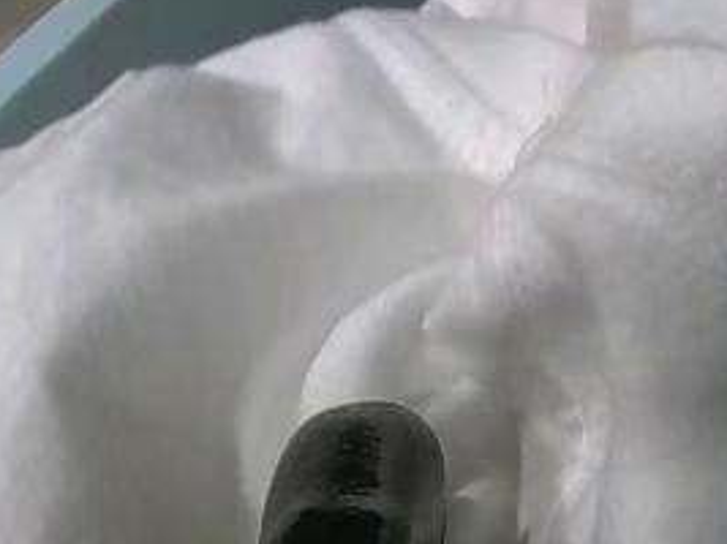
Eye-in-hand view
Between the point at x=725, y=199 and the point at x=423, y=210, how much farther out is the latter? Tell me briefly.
Around 6.4 centimetres, I think.
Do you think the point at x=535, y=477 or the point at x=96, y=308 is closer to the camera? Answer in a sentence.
The closer one is the point at x=535, y=477.
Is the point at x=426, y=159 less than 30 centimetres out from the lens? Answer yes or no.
Yes
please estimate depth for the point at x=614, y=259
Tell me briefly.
7.4 centimetres from the camera.
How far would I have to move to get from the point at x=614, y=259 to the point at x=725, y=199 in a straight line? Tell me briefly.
0.8 centimetres
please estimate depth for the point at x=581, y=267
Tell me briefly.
About 7.7 centimetres from the camera.
